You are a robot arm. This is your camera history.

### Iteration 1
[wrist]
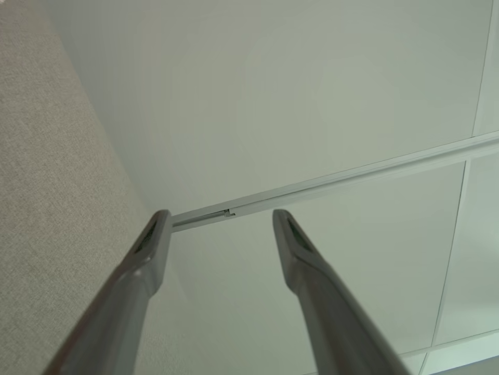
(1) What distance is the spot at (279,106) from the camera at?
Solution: I'd say 0.665 metres.
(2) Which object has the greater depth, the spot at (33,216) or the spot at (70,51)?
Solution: The spot at (70,51) is farther.

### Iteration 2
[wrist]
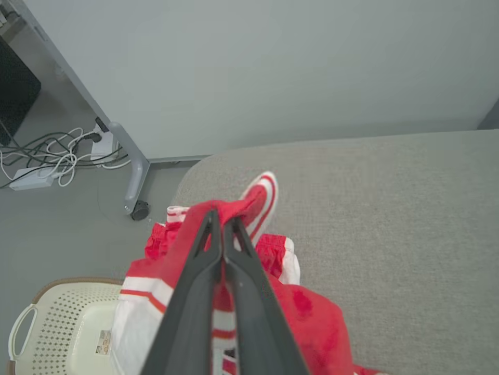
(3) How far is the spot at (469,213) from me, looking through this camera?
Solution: The depth is 0.267 metres.
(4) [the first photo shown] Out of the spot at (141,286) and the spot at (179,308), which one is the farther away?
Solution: My answer is the spot at (179,308).
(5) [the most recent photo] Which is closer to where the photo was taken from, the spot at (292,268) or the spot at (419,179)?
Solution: That's the spot at (292,268).
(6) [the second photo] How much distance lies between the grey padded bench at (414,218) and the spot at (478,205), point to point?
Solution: About 0.066 metres, straight-line.
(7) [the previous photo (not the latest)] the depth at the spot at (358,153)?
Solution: That's 0.759 metres.
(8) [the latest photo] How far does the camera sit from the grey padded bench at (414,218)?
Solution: It's 0.274 metres away.
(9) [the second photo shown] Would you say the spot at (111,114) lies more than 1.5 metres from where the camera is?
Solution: no
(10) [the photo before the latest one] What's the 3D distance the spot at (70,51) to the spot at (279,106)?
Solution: About 0.498 metres, straight-line.
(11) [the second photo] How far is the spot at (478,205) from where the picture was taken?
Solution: Roughly 0.271 metres from the viewpoint.
